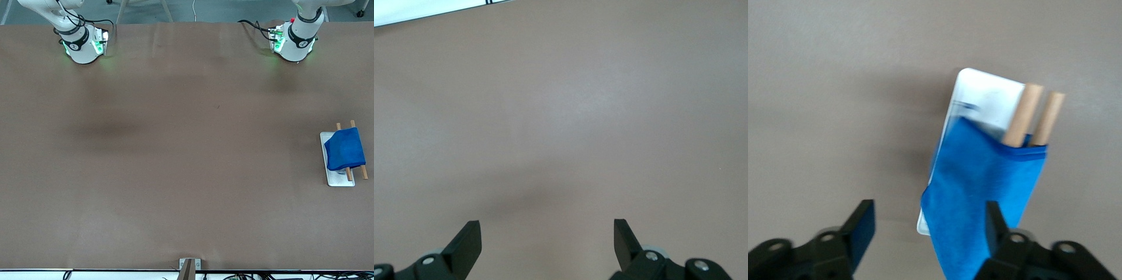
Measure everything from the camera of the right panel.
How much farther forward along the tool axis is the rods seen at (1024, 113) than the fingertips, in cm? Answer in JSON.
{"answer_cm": 5.3}
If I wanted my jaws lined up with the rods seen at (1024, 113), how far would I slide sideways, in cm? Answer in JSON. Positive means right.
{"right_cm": 7.6}
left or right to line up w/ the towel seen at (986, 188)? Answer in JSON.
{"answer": "right"}
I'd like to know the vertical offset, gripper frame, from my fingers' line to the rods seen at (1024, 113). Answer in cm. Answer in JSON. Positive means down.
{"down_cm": -6.7}
